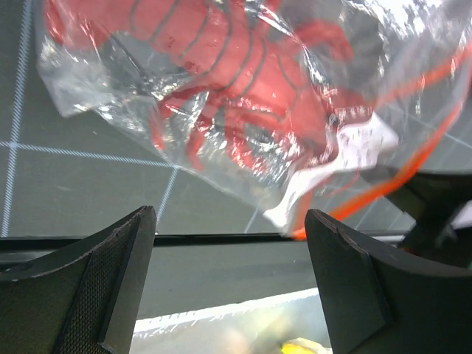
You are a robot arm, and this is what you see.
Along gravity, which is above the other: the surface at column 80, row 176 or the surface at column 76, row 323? surface at column 76, row 323
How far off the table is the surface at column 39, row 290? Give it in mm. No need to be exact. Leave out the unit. 141
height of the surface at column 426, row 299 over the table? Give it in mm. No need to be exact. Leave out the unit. 180
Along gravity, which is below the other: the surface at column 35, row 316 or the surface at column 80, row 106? surface at column 80, row 106
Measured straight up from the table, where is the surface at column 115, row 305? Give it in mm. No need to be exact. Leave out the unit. 126
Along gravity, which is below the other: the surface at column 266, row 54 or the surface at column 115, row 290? surface at column 266, row 54
